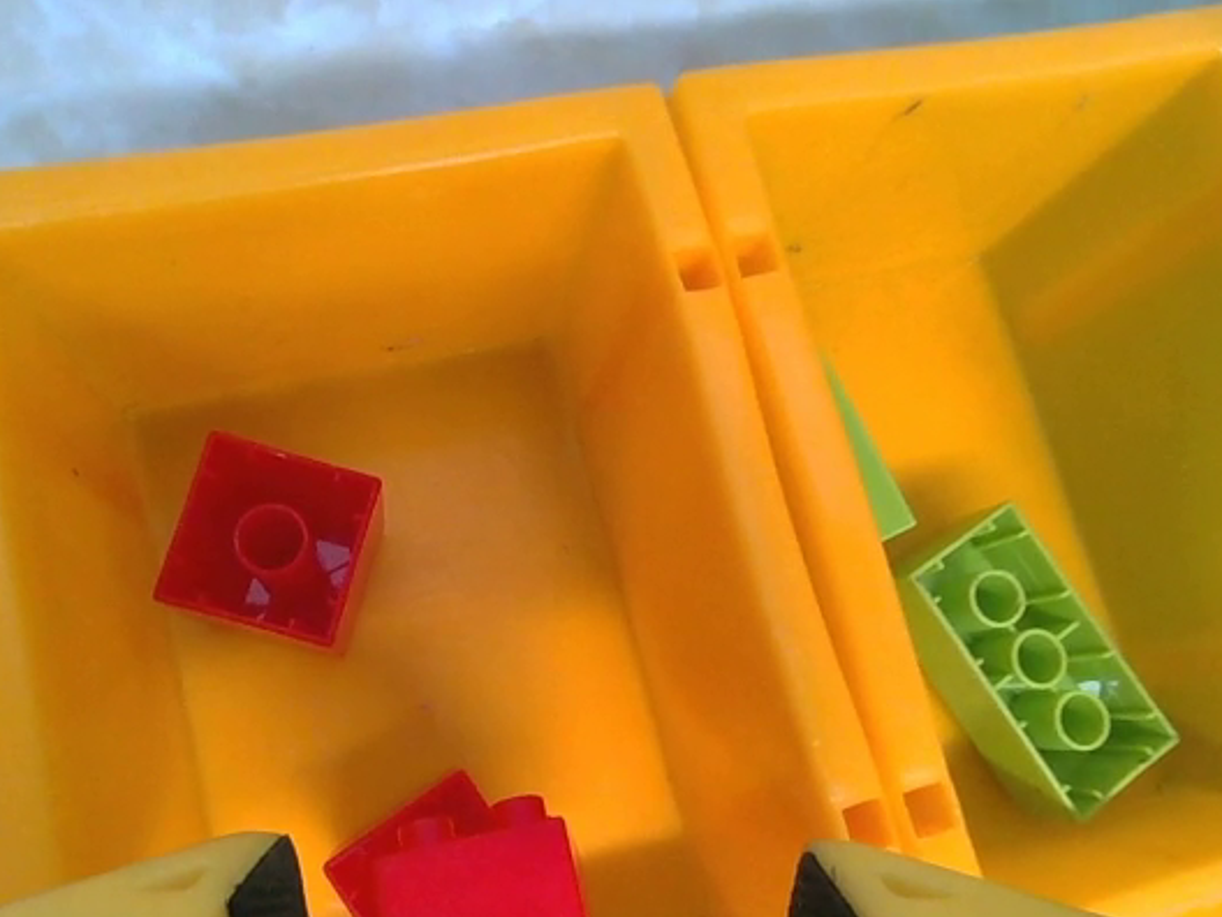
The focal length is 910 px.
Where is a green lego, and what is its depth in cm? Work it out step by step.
Pixel: (1019, 658)
Endpoints: (958, 718), (1094, 621)
Size in pixels = √((1094 - 958)² + (718 - 621)²) = 167 px
Physical size ≈ 3.7 cm
Distance from the camera = focal length · physical size / size in pixels = 910 · 3.7 / 167 = 20.2 cm
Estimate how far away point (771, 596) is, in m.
0.135
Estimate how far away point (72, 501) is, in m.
0.151
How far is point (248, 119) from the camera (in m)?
0.221
